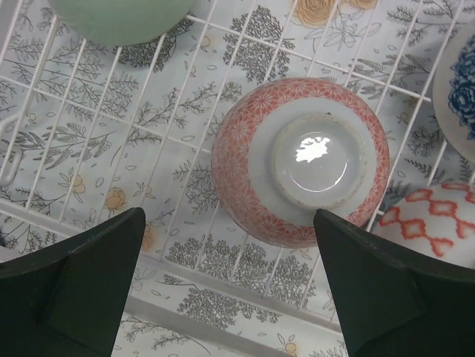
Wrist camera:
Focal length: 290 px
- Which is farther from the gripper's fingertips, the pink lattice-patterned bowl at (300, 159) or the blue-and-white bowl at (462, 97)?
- the blue-and-white bowl
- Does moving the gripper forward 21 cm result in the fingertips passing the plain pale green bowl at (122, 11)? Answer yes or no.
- yes
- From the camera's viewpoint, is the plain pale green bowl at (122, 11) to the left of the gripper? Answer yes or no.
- yes
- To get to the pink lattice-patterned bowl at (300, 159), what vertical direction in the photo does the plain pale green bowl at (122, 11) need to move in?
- down
